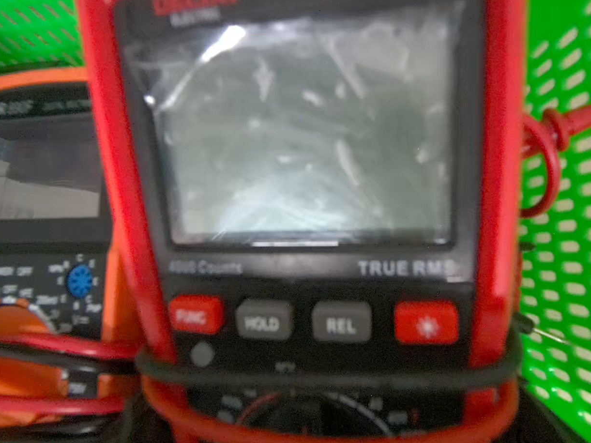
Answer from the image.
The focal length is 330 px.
Input: Determine, in the wrist camera frame, whether the TCP must shift up or down to point straight at the orange meter seen at (x=19, y=210). Use a full sentence.
Output: Pointing the TCP at the orange meter seen at (x=19, y=210) means moving it in the image up.
Input: Figure out whether the orange meter seen at (x=19, y=210) lies left or right of the hand. Use a full sentence.
Output: Measured against the claw, the orange meter seen at (x=19, y=210) lies left.
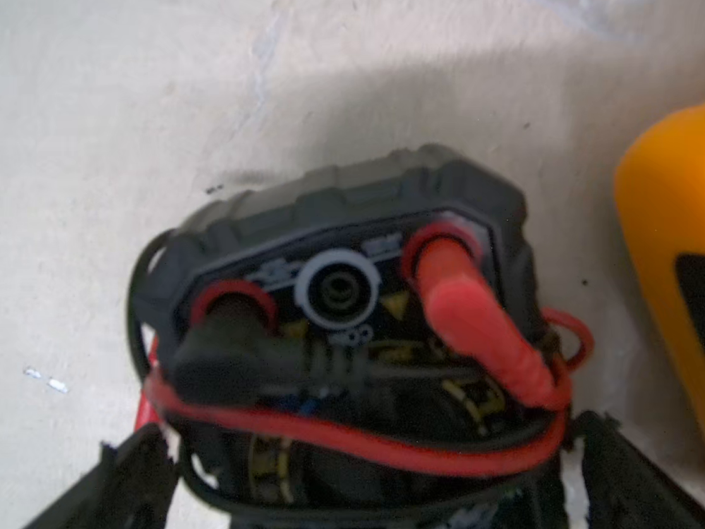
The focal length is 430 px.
Input: Determine, in the wrist camera frame, whether the TCP must shift up or down to point straight at the black multimeter. Use a full sentence.
Output: Pointing the TCP at the black multimeter means moving it in the image up.
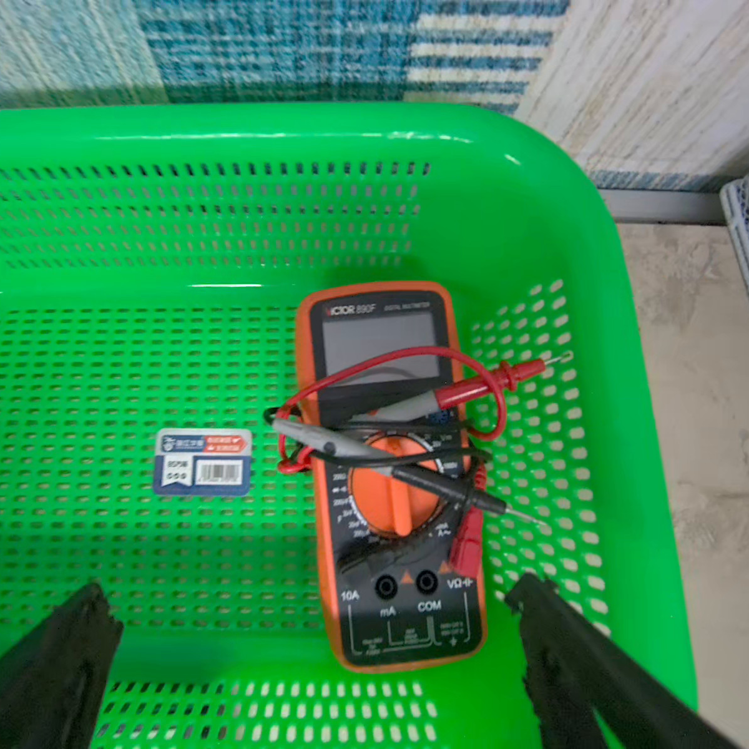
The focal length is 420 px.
Input: Determine, in the wrist camera frame, whether the TCP must shift up or down to point straight at the green basket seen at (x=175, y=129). Use a full sentence.
Output: Pointing the TCP at the green basket means moving it in the image up.
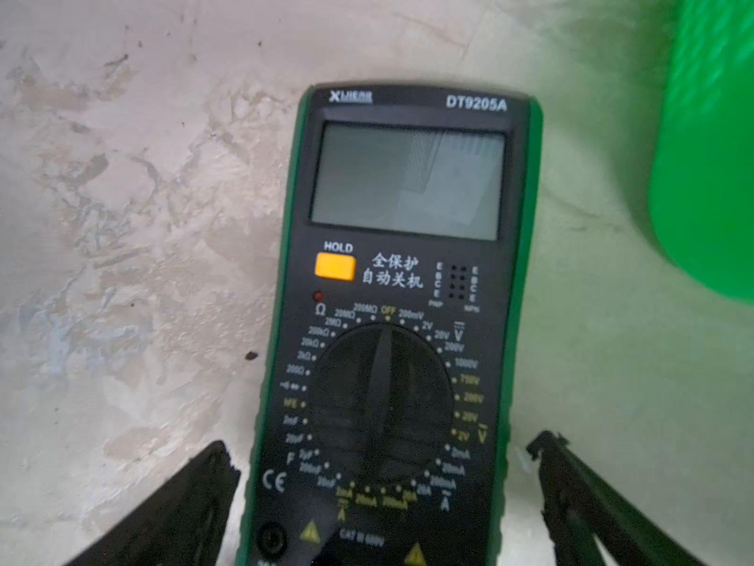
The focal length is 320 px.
Input: Determine, in the wrist camera frame, whether the TCP must shift up or down to point straight at the dark green multimeter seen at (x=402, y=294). Use a full sentence.
Output: Pointing the TCP at the dark green multimeter means moving it in the image up.
